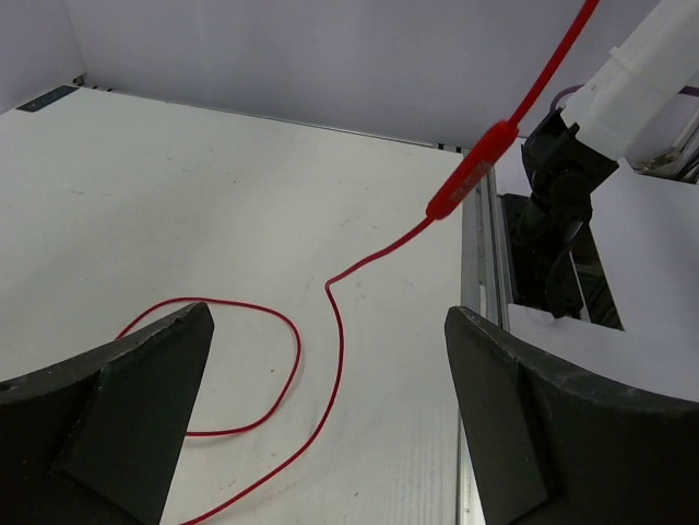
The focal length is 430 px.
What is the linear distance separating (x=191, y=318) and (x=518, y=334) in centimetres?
35.6

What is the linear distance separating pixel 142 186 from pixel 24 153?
0.18m

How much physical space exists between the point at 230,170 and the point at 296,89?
0.790ft

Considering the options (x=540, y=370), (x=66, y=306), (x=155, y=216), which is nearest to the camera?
(x=540, y=370)

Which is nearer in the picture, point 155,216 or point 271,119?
point 155,216

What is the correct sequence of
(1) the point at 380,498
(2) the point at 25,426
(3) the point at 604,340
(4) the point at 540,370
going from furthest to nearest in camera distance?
(3) the point at 604,340 → (1) the point at 380,498 → (4) the point at 540,370 → (2) the point at 25,426

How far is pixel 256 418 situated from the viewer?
1.085 ft

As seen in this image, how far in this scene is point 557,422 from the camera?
0.07 metres

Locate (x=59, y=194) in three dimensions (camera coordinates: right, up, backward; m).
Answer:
(-0.340, 0.087, -0.513)

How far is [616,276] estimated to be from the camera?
49.6cm

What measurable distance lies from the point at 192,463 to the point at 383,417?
146 mm

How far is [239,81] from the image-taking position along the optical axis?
743 millimetres

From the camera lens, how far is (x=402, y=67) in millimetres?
676

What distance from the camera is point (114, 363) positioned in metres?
0.09

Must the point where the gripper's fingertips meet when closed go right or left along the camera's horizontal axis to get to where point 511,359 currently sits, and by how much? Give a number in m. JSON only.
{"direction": "right", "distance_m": 0.043}

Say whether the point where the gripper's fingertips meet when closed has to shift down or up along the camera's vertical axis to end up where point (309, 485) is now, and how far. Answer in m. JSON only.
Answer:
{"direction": "down", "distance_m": 0.136}

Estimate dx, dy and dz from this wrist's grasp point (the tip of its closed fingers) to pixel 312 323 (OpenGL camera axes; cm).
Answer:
(-2.1, -3.6, -25.4)

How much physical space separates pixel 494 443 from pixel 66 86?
883 millimetres

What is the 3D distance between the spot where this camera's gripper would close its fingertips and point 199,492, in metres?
0.21

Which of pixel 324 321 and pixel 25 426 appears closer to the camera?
pixel 25 426

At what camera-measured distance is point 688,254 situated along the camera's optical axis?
53.4cm

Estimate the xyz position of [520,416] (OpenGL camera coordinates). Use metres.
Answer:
(0.036, -0.030, -0.086)

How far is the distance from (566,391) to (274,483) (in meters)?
0.27

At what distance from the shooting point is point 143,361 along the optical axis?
102 millimetres

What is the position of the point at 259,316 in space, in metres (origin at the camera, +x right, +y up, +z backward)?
(-0.077, -0.047, -0.404)

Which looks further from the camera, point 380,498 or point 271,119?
point 271,119

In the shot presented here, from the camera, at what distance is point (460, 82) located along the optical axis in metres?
0.67
